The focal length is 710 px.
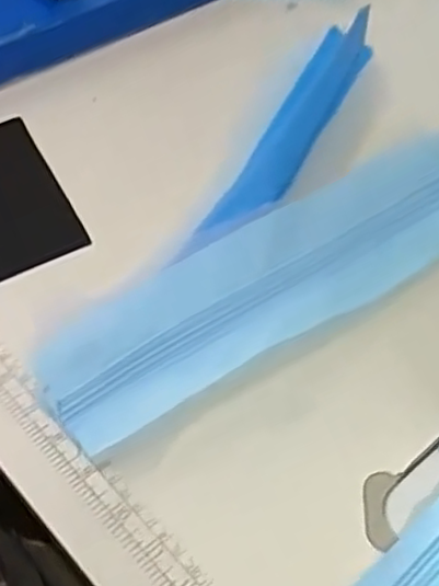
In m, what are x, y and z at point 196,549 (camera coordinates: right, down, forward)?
(-0.011, 0.124, 0.329)

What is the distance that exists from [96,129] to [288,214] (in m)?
0.225

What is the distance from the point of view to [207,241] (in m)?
0.414

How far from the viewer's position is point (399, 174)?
0.467m

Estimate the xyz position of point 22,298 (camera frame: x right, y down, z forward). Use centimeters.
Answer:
(-11.9, 0.4, 43.0)

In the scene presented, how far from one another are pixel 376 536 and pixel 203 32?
1.405ft

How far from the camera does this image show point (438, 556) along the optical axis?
0.320 metres

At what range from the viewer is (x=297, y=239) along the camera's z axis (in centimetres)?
42.9

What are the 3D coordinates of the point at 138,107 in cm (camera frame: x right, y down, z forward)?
(-6.6, -14.4, 60.1)

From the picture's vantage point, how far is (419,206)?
45.6 centimetres

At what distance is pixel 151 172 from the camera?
61.7cm

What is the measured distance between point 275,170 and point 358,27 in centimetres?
12.2

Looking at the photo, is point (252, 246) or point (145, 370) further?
point (252, 246)

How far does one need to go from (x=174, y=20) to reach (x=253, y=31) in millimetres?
63

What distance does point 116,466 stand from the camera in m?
0.355

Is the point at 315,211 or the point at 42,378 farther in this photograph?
the point at 315,211

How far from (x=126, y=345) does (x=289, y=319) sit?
92 millimetres

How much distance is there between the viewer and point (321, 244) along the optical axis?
0.431m

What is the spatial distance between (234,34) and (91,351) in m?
0.331

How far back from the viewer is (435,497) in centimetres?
34.2
